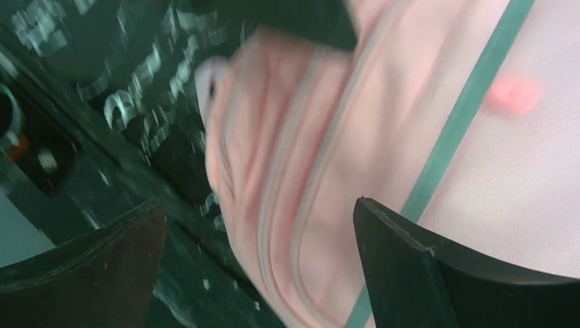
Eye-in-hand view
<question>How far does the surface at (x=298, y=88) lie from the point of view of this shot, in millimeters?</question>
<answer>235 millimeters.</answer>
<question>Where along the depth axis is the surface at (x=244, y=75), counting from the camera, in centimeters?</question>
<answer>24.9 centimeters.</answer>
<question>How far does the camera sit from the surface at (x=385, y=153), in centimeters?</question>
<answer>20.0 centimeters.</answer>
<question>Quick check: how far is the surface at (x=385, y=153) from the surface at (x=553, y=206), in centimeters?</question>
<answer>8.4 centimeters.</answer>
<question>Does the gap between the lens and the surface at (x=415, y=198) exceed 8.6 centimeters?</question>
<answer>Yep.</answer>
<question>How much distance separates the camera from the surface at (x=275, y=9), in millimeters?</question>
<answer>143 millimeters.</answer>
